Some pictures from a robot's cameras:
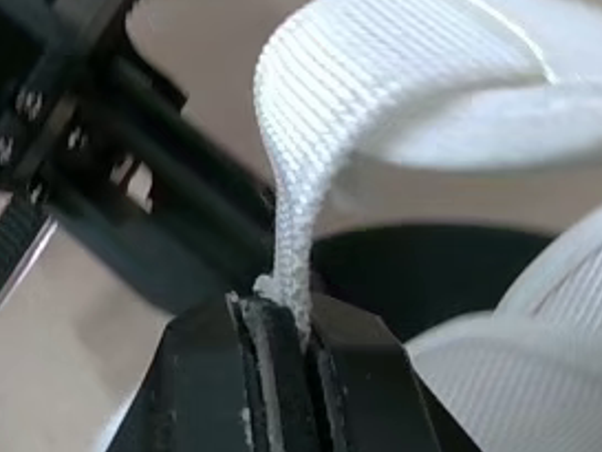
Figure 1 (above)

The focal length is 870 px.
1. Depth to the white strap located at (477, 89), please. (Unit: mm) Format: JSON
{"value_mm": 87}
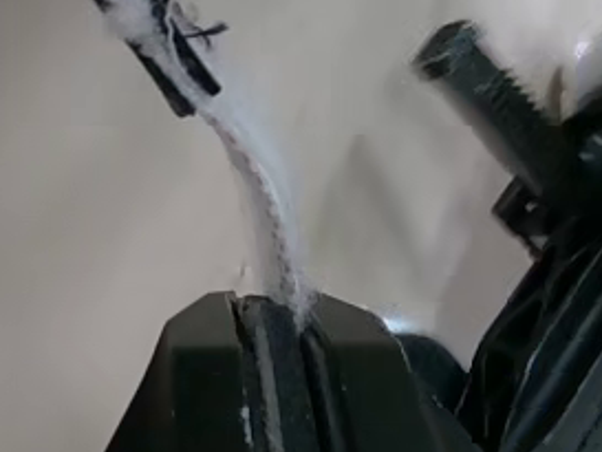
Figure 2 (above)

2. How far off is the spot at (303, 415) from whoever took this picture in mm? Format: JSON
{"value_mm": 71}
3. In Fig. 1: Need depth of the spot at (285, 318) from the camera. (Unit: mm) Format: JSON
{"value_mm": 80}
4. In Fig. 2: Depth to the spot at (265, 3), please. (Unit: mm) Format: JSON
{"value_mm": 194}
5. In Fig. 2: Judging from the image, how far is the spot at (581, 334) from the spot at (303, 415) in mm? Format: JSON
{"value_mm": 114}
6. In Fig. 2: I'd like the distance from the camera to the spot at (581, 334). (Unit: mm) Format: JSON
{"value_mm": 171}
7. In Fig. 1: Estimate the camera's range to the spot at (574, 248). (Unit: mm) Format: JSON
{"value_mm": 128}
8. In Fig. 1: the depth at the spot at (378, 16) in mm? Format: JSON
{"value_mm": 93}
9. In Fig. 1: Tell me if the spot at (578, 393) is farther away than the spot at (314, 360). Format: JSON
{"value": true}
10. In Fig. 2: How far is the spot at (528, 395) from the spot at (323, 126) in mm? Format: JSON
{"value_mm": 77}
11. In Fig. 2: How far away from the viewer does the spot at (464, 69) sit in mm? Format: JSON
{"value_mm": 173}
